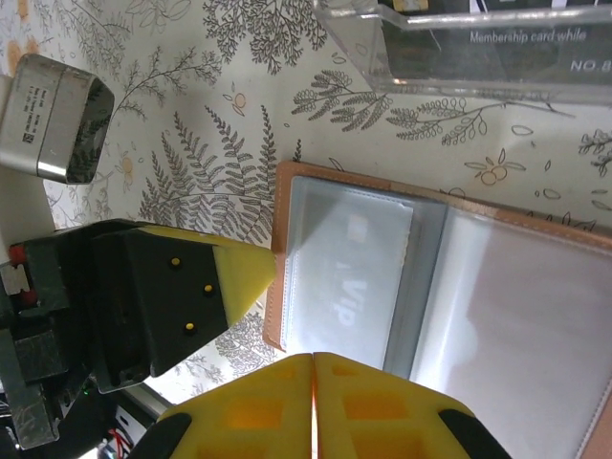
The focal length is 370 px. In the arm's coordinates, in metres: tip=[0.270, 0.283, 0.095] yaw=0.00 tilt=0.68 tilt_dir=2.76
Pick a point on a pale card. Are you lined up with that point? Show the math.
Pale card: pixel (349, 277)
Spot straight below the gripper: (416, 290)
Offset right in the picture ~ -0.029 m
Offset up in the picture ~ 0.000 m
Picture right, in the arm's axes = (cos(yaw), sin(yaw)) = (cos(0.00), sin(0.00)) = (1.000, 0.000)
Picture up, in the arm's axes = (-sin(yaw), cos(yaw)) = (0.000, 1.000)
Move = offset right * picture right + offset up * picture up = -0.029 * (1.000, 0.000) + 0.000 * (0.000, 1.000) = (-0.029, 0.000) m
Target = tip + move = (0.270, 0.283) + (-0.029, 0.000) = (0.241, 0.283) m
Distance to move = sqrt((-0.029)**2 + 0.000**2) = 0.029 m
Lined up (within 0.02 m)? 0.029 >= 0.02, so no
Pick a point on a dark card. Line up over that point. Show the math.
Dark card: pixel (516, 48)
Spot straight below the gripper: (416, 290)
Offset right in the picture ~ 0.030 m
Offset up in the picture ~ 0.082 m
Picture right, in the arm's axes = (cos(yaw), sin(yaw)) = (cos(0.00), sin(0.00)) = (1.000, 0.000)
Picture up, in the arm's axes = (-sin(yaw), cos(yaw)) = (0.000, 1.000)
Move = offset right * picture right + offset up * picture up = 0.030 * (1.000, 0.000) + 0.082 * (0.000, 1.000) = (0.030, 0.082) m
Target = tip + move = (0.270, 0.283) + (0.030, 0.082) = (0.300, 0.365) m
Distance to move = sqrt(0.030**2 + 0.082**2) = 0.087 m
Lined up before moving (within 0.02 m)? 0.087 >= 0.02, so no
